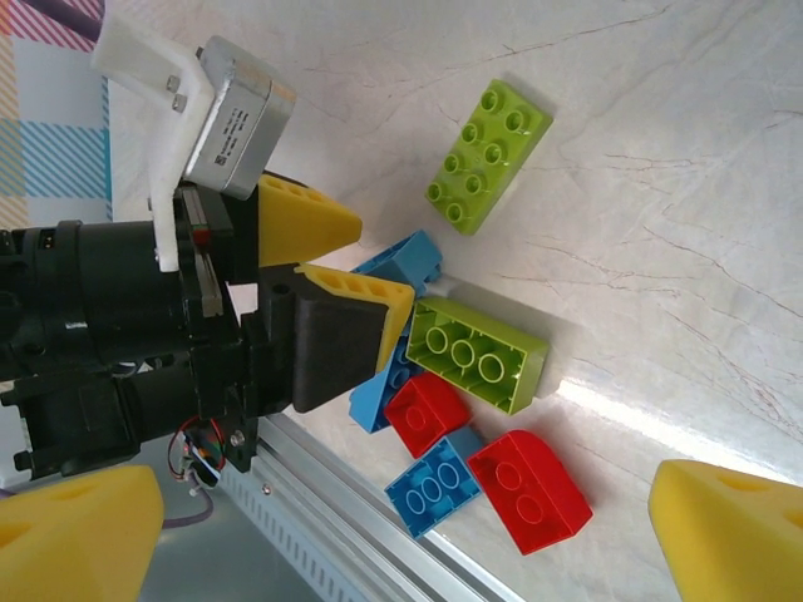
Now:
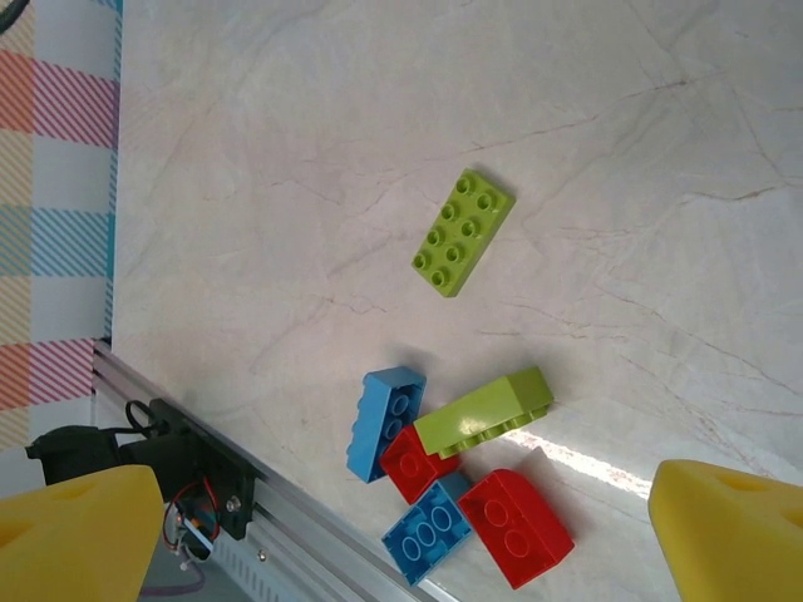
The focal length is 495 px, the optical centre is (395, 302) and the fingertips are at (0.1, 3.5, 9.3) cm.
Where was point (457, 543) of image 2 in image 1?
[464, 502]
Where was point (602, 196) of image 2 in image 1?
[664, 116]
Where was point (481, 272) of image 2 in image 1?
[506, 206]
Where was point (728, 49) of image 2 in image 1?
out of view
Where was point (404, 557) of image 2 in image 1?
[408, 509]
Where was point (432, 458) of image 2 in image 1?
[440, 412]
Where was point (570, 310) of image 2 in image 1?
[609, 255]
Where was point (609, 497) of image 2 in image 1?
[636, 467]
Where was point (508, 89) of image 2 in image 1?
out of view
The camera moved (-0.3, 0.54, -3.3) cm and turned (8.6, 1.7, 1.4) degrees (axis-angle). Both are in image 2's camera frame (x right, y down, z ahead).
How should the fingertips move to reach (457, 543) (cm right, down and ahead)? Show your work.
Match in image 1: (464, 502)
Lens distortion: small
Corrected for the turn = (464, 502) rotated by (-8.6, -1.7, -1.4) degrees = (460, 592)
Disparity in y = 592 - 543 = 49 px
Pixels from centre = 592 - 302 = 290 px
Depth = (focal length * move down - pixels from centre * move ahead) / disparity = (495 * 0.54 - 290 * (-3.3)) / 49 = (267.3 - (-957)) / 49 = 1224.3 / 49 = 25.0 cm
Right of the camera = (x - centre x) * depth / focal length = (457 - 395) * 25.0 / 495 = 3.1 cm
Down from the camera = (y - centre y) * depth / focal length = (543 - 302) * 25.0 / 495 = 12.2 cm
Offset = (right, down, depth) - fingertips = (3.1, 12.2, 25.0) - (0.1, 3.5, 9.3) = (3.0, 8.7, 15.7) cm
If I closed now, would that point be between the fingertips? no
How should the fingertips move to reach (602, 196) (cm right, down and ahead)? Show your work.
Match in image 1: (664, 116)
Lens distortion: small
Corrected for the turn = (664, 116) rotated by (-8.6, -1.7, -1.4) degrees = (631, 193)
Disparity in x = 631 - 602 = 29 px
Pixels from centre = 631 - 395 = 236 px
Depth = (focal length * move right - pixels from centre * move ahead) / disparity = (495 * (-0.3) - 236 * (-3.3)) / 29 = (-148.5 - (-778.8)) / 29 = 630.3 / 29 = 21.7 cm
Right of the camera = (x - centre x) * depth / focal length = (602 - 395) * 21.7 / 495 = 9.1 cm
Down from the camera = (y - centre y) * depth / focal length = (196 - 302) * 21.7 / 495 = -4.6 cm
Offset = (right, down, depth) - fingertips = (9.1, -4.6, 21.7) - (0.1, 3.5, 9.3) = (9.0, -8.1, 12.4) cm
If I closed now, would that point be between the fingertips? no
